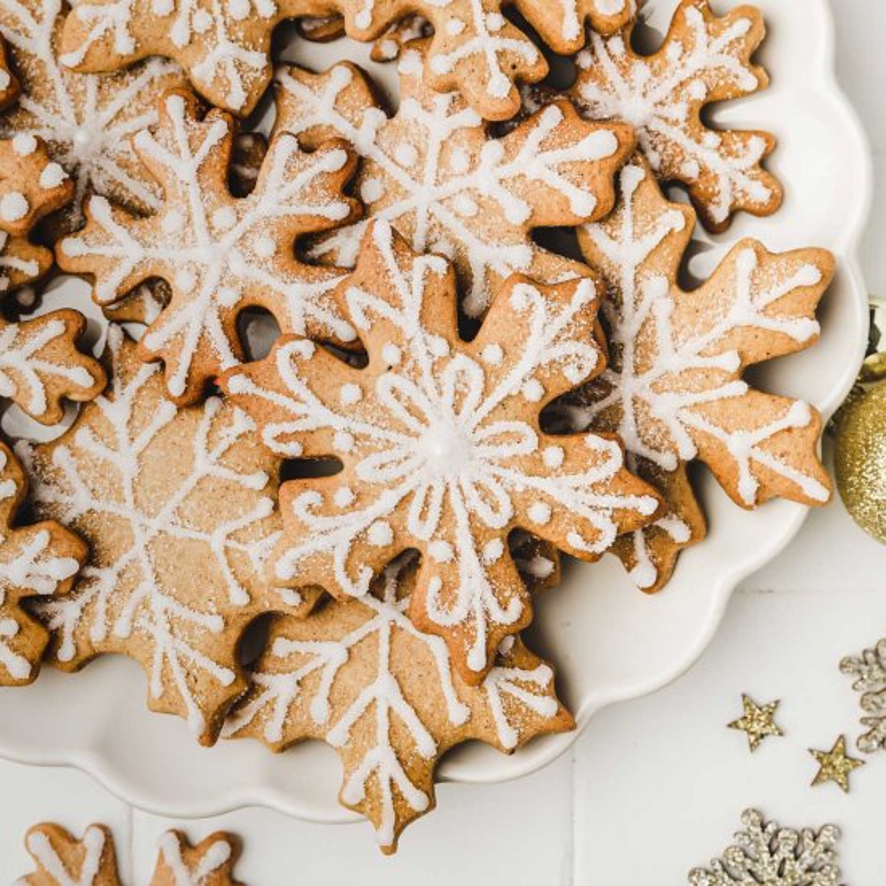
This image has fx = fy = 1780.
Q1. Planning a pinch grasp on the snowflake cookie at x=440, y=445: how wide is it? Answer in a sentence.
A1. I'd say 72 millimetres.

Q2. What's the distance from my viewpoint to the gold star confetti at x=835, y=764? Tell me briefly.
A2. Roughly 375 millimetres from the viewpoint.

